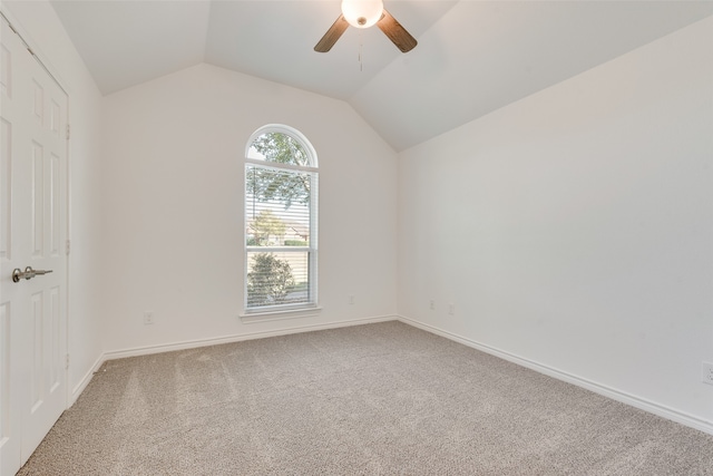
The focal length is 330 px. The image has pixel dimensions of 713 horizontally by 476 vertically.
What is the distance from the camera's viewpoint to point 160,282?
3.23 meters

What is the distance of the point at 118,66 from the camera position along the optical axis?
268 cm

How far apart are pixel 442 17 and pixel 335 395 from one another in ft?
10.1

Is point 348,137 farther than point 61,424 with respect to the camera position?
Yes

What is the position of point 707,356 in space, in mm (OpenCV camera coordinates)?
(2078, 698, 1943)

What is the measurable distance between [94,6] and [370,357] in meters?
3.29

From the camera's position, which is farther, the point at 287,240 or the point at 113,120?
the point at 287,240

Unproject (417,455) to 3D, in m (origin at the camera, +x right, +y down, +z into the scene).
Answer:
(0.32, 1.13, 1.71)

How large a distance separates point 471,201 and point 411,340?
167cm

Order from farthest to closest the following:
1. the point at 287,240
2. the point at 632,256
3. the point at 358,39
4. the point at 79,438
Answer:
1. the point at 287,240
2. the point at 358,39
3. the point at 632,256
4. the point at 79,438

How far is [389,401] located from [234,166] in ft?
9.09

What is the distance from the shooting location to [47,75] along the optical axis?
185cm

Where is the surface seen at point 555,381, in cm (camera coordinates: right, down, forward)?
(159, 115, 262)

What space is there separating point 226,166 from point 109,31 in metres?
1.45

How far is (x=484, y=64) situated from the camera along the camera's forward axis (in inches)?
113

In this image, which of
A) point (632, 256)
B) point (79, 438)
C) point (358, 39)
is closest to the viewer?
point (79, 438)

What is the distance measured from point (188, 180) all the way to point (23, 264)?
6.22 feet

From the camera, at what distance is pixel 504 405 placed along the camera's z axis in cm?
224

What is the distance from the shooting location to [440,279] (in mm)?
3912

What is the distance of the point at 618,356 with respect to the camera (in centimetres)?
234

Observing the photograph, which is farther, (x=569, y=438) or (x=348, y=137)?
(x=348, y=137)

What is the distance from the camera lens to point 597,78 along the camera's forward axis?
8.03ft

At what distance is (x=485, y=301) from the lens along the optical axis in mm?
3361
